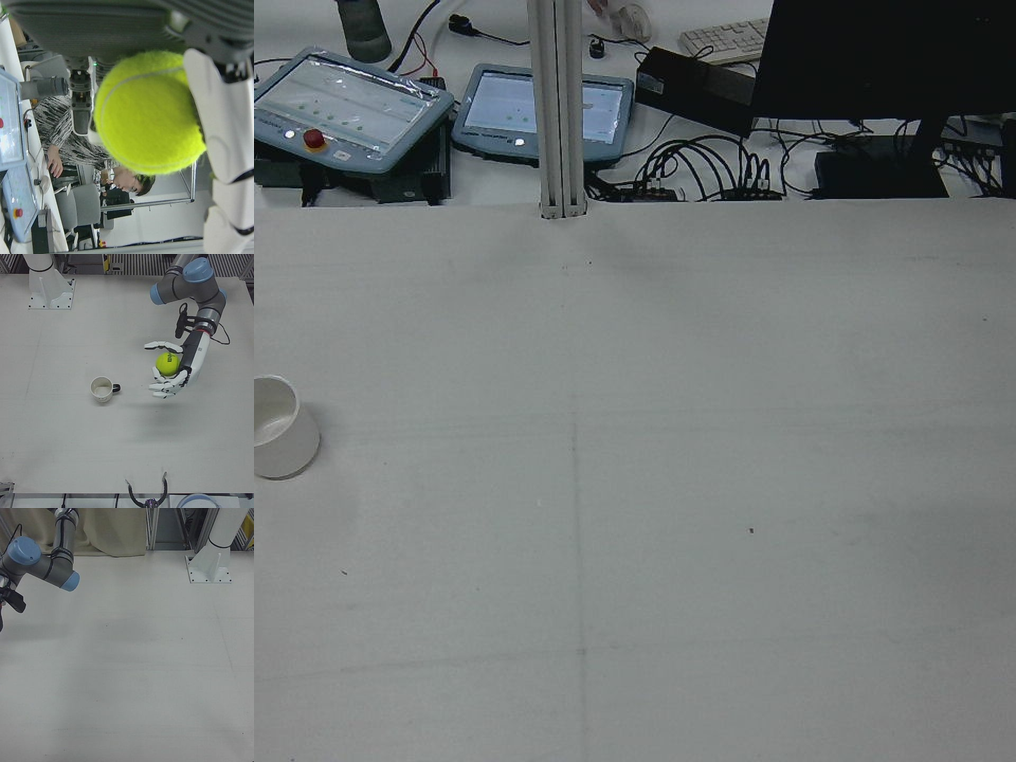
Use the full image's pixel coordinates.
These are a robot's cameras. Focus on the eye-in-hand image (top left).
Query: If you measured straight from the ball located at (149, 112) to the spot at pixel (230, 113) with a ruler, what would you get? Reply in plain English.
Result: The real-world distance between the ball located at (149, 112) and the spot at pixel (230, 113) is approximately 0.037 m.
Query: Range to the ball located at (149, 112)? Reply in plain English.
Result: Along the camera's viewing axis, the ball located at (149, 112) is 0.119 m out.
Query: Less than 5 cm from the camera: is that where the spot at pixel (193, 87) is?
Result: No
